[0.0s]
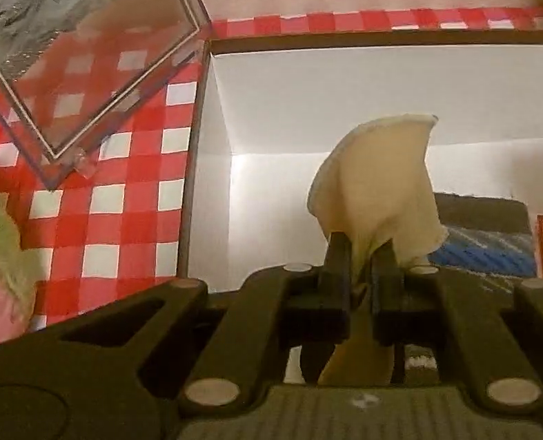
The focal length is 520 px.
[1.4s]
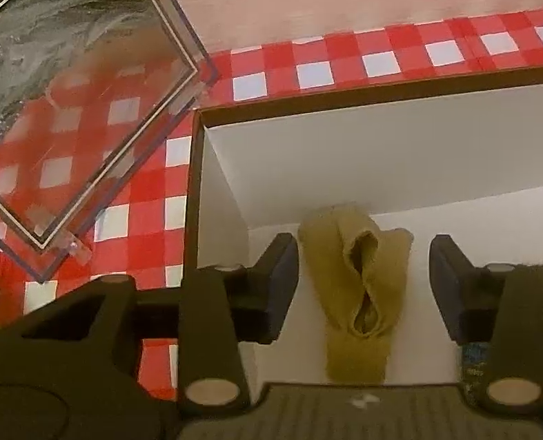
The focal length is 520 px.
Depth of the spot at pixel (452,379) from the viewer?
10.6 inches

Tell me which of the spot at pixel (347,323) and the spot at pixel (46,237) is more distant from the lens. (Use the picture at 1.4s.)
the spot at pixel (46,237)

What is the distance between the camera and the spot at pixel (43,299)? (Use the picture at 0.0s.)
13.8 inches

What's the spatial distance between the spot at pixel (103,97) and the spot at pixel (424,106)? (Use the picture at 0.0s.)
10.2 inches

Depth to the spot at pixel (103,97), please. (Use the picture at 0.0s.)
16.1 inches

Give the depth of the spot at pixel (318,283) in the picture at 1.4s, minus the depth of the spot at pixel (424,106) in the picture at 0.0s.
-2.2 inches

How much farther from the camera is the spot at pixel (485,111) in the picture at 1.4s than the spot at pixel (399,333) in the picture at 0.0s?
5.9 inches

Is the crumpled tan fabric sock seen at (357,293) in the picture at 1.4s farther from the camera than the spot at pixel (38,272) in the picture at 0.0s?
no

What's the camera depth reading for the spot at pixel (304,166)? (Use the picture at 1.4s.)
11.1 inches

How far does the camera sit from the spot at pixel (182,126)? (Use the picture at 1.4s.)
15.7 inches

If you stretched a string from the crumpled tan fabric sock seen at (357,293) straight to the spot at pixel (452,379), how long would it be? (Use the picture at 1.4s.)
2.9 inches

